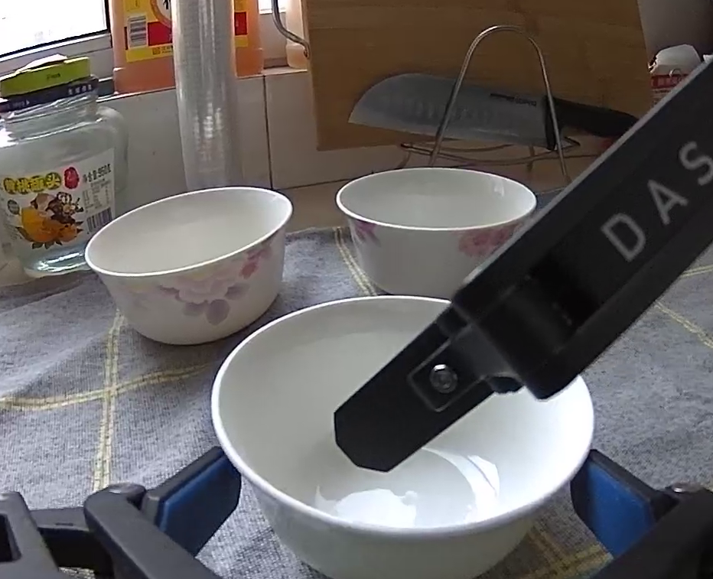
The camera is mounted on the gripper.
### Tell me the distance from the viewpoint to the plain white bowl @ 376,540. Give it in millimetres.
108 millimetres.

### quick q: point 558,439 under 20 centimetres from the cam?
Yes.

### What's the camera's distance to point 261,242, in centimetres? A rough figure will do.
25 centimetres.

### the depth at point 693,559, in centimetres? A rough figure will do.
7 centimetres.

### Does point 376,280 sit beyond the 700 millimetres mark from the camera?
No.

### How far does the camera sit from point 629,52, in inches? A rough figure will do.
19 inches.

